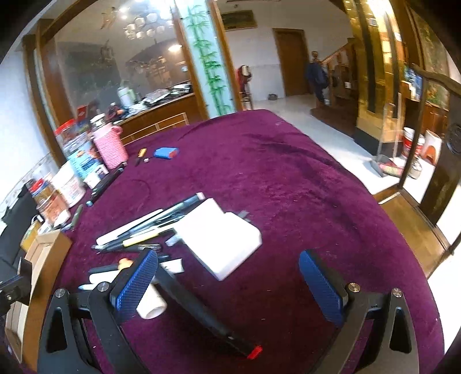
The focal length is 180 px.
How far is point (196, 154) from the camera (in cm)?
39.3
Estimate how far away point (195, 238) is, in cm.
16.9
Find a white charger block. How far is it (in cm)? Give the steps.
Pixel: (219, 236)
Opposite edges: (187, 213), (244, 260)
Apparent span = sqrt((244 - 187)^2 + (260 - 213)^2) = 74 px
Physical span ≈ 7.4 cm
Distance = focal length * physical span / apparent span = 180 * 7.4 / 74 = 18.0 cm
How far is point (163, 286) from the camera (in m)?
0.137
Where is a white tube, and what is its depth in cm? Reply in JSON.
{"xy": [151, 306], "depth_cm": 12.4}
